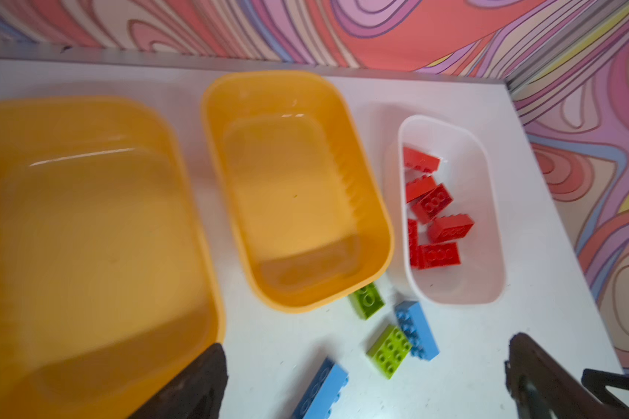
(1) Trimming the image upward from its lower edge, which of the studded blue lego at [311, 413] or the red lego at [449, 227] is the first to be trimmed off?
Solution: The studded blue lego
(2) If arms enter from the left and right edges of the photo and the nearer arm always does the grasp, should the right arm take the red lego at [449, 227]?
Solution: Yes
(3) Does reaching the red lego at [449, 227] with the camera take a longer move than reaching the studded blue lego at [311, 413]?
Solution: Yes
(4) Taking the top-left corner as the origin, which would have the maximum y pixel coordinate, the red lego at [449, 227] or the studded blue lego at [311, 413]?
Solution: The studded blue lego
(5) Approaching the red lego at [449, 227] to sweep it over to the studded blue lego at [311, 413]: come at it from the left or right, in camera terms?
Solution: Right
(6) If a point cloud filter discards everything nearer than a cutoff distance, which of the red lego at [449, 227] or the studded blue lego at [311, 413] could survive while the other is cut?
Solution: The red lego
